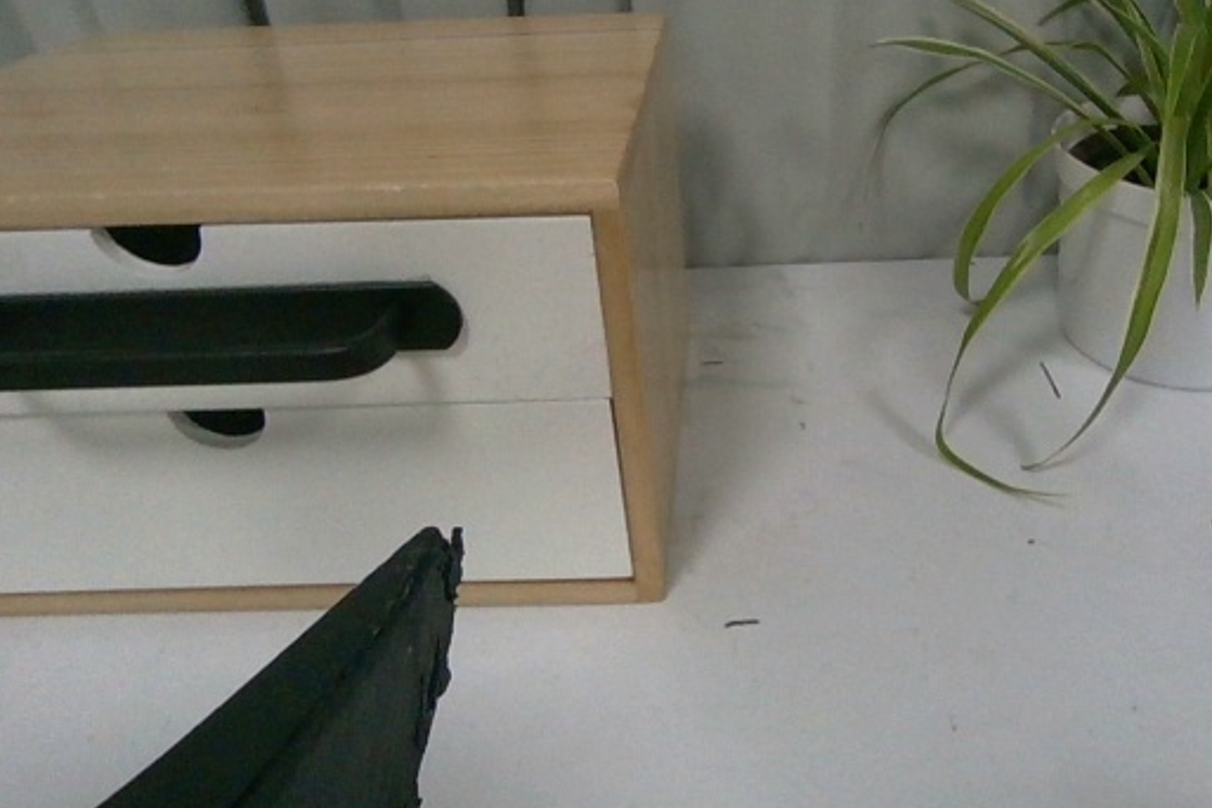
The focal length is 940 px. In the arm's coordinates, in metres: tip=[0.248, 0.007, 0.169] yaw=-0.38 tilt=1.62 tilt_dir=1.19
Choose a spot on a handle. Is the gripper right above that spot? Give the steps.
Handle: pixel (206, 336)
Spot straight below the gripper: below the image
Gap right in the image ≈ -0.187 m
Gap up in the image ≈ 0.200 m
Image right, in the arm's axes = (cos(yaw), sin(yaw)) = (cos(-0.38), sin(-0.38)) = (0.929, -0.371)
Image up, in the arm's axes = (-sin(yaw), cos(yaw)) = (0.371, 0.929)
Move = gap right × image right + gap up × image up = -0.187 × (0.929, -0.371) + 0.200 × (0.371, 0.929) = (-0.100, 0.255) m
Target = tip + move = (0.248, 0.007) + (-0.100, 0.255) = (0.148, 0.262) m
Distance to move = √((-0.100)² + 0.255²) = 0.274 m
Lined up (within 0.02 m)? 0.274 ≥ 0.02, so no
